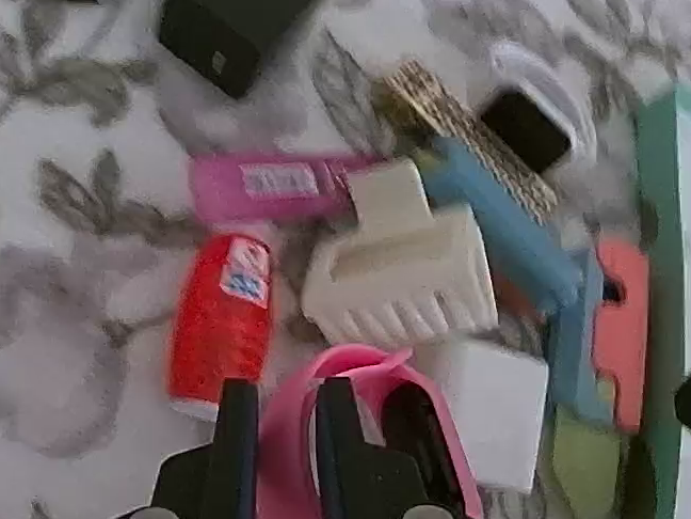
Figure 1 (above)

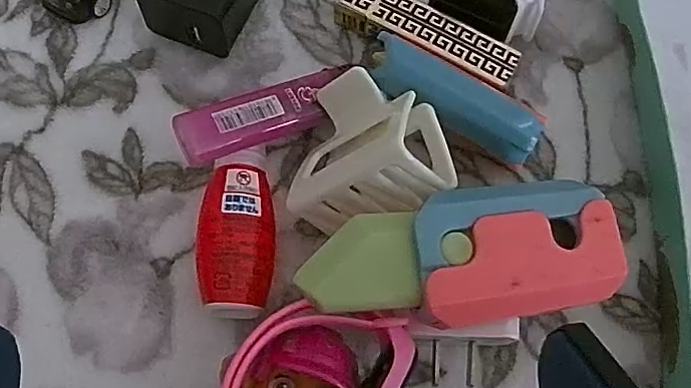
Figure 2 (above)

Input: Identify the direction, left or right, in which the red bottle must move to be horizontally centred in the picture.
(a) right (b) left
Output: a
